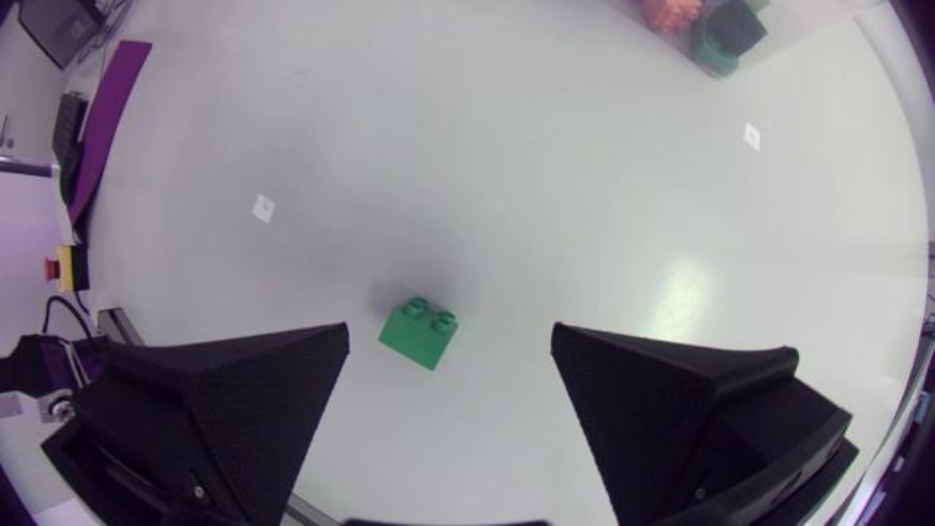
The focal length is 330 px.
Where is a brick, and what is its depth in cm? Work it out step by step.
Location: (420, 332)
Edge pixels: (388, 314), (448, 345)
Size in the image = √((448 − 388)² + (345 − 314)²) = 68 px
True size ≈ 3.2 cm
Distance = focal length × true size ÷ size in the image = 330 × 3.2 ÷ 68 = 15.5 cm
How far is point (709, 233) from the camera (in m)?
0.160
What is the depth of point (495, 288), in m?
0.180
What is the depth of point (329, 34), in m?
0.196
